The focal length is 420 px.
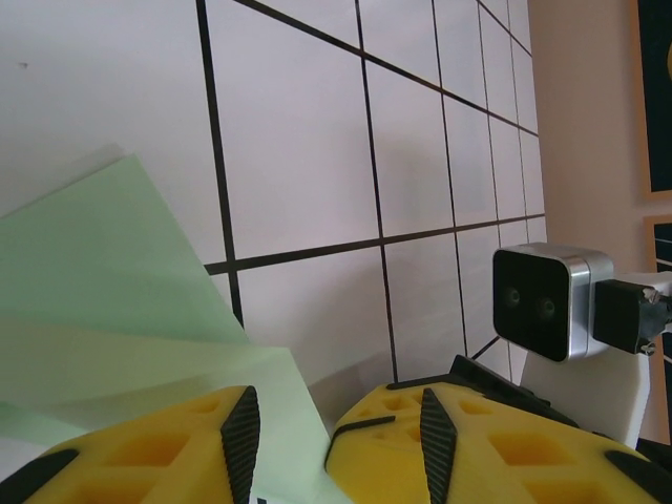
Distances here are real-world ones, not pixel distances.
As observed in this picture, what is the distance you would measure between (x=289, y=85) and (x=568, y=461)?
16.2 centimetres

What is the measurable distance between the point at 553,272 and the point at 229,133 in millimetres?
130

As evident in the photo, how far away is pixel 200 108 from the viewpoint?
0.461 ft

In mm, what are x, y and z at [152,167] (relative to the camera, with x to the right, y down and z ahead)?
(-56, -27, 127)

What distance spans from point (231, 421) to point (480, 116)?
1.154 ft

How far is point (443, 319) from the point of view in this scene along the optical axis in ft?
0.916

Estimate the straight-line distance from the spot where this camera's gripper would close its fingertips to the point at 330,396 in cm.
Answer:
9.6

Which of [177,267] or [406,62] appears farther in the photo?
[406,62]

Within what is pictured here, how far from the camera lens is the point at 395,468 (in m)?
0.130

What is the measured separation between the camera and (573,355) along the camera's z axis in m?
0.153

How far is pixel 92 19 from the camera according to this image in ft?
0.377

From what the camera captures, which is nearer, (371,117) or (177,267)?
(177,267)

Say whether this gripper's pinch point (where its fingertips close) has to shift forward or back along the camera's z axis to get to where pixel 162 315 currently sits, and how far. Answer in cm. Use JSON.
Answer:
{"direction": "forward", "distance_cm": 3.3}

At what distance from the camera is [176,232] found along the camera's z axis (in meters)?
0.132

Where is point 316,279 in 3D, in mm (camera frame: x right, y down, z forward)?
(-8, 11, 182)

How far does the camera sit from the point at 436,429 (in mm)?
82

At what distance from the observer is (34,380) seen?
10.1 centimetres

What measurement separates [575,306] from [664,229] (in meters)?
0.500

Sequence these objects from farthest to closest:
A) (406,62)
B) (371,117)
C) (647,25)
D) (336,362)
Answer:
1. (647,25)
2. (406,62)
3. (371,117)
4. (336,362)

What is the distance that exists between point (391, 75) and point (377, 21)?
29 millimetres

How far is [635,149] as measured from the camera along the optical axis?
0.527 metres

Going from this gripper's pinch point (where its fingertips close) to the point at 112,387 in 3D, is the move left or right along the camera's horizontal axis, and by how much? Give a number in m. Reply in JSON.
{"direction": "left", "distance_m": 0.063}

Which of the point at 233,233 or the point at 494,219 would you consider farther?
the point at 494,219

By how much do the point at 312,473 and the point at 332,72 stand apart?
176 millimetres

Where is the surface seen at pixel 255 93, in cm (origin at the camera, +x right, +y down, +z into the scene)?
(-3.0, -6.2, 16.0)

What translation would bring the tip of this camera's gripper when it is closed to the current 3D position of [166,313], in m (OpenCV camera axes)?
(-0.053, -0.016, 0.034)

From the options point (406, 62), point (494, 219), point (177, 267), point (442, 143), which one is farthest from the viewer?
point (494, 219)
